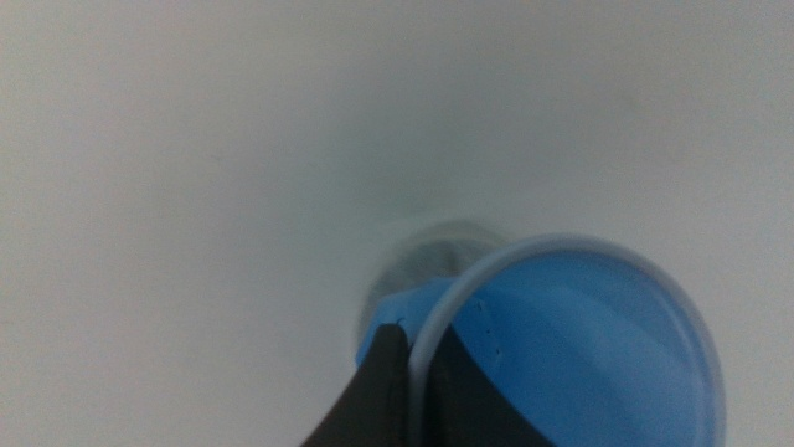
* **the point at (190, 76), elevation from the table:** 0 mm
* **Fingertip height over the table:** 135 mm
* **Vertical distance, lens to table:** 254 mm
